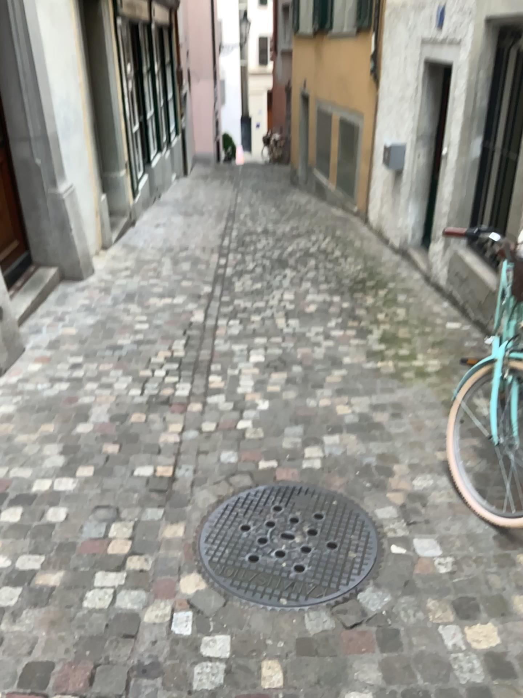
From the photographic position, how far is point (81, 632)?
1.86 m

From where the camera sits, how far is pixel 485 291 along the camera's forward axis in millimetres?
4355

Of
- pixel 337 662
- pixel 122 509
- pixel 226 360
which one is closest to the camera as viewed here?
pixel 337 662

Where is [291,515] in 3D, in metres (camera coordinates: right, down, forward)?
(0.13, 0.71, 2.41)

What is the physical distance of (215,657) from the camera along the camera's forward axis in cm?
176

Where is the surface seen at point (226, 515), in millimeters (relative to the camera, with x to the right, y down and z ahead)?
(-141, 713, 2412)

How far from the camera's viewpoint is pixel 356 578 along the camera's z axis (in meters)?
2.07

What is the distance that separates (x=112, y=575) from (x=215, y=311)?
9.50 ft

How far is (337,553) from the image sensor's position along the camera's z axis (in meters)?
2.19

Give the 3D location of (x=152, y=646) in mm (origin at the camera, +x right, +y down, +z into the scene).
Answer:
(-332, 939, 1812)

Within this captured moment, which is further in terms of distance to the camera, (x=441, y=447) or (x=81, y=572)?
(x=441, y=447)

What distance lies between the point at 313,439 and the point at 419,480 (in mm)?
584

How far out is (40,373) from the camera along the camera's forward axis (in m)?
3.63

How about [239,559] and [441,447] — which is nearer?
[239,559]

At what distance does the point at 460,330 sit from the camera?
14.0 feet

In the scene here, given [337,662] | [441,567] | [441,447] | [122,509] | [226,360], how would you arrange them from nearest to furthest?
[337,662] < [441,567] < [122,509] < [441,447] < [226,360]

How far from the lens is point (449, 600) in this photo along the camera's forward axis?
195cm

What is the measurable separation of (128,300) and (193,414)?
6.89 ft

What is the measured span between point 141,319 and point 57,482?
2.14 meters

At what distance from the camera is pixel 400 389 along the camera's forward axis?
343 centimetres

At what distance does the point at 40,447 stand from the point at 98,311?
2.08m

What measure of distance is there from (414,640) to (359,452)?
3.60ft
